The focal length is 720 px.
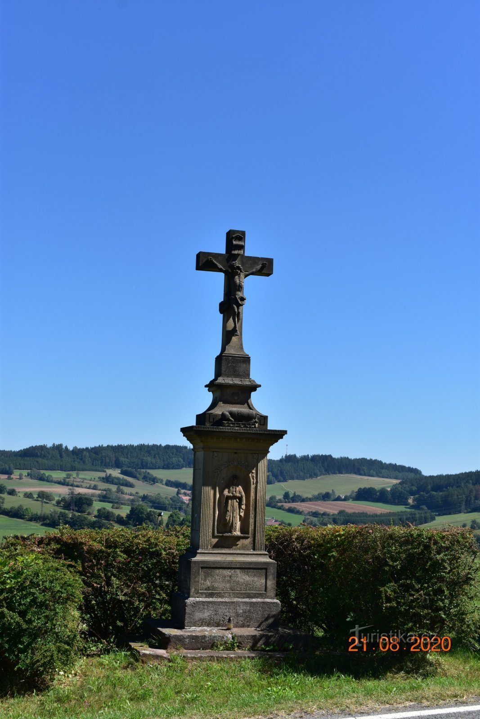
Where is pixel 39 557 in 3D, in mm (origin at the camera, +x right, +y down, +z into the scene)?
(-2467, 2442, 8883)

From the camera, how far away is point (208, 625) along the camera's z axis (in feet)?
31.3

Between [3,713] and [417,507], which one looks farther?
[417,507]

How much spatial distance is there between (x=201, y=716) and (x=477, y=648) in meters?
4.68

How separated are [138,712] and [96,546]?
419 cm

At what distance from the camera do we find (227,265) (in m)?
11.0

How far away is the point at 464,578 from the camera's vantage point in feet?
29.5

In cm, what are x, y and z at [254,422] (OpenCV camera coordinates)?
(21, 90, 1027)

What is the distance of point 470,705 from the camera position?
6.93 meters

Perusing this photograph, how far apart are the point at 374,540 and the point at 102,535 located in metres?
4.16

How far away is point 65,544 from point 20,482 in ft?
208

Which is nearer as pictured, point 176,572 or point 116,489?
point 176,572

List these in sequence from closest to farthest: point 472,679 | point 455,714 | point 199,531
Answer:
point 455,714
point 472,679
point 199,531

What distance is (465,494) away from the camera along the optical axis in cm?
6525

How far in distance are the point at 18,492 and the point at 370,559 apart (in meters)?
55.7

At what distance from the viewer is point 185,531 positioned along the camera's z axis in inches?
476

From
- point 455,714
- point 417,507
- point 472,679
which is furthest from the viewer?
point 417,507

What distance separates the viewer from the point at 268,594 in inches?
392

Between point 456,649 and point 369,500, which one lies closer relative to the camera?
point 456,649

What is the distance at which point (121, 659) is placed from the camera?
8844mm

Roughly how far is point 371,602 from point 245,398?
3280 mm

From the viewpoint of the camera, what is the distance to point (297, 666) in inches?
336

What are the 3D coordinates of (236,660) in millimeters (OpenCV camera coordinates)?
(-38, 3671, 8773)
